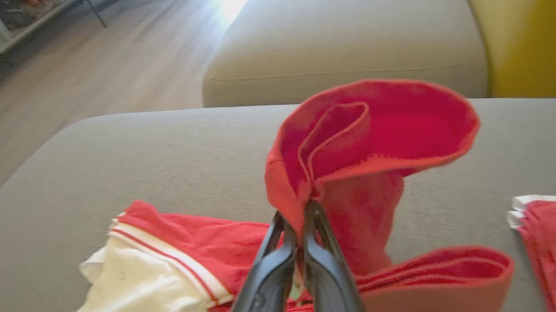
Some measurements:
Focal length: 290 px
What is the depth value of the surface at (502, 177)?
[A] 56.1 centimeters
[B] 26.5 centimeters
B
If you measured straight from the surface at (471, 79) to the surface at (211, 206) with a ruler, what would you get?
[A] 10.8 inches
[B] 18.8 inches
B
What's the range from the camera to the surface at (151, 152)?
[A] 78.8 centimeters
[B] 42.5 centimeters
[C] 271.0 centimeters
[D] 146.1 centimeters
B
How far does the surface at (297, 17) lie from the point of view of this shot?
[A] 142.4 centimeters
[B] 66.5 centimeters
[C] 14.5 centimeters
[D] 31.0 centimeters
B
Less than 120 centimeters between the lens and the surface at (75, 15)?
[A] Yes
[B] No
B
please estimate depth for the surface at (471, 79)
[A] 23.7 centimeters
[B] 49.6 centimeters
B
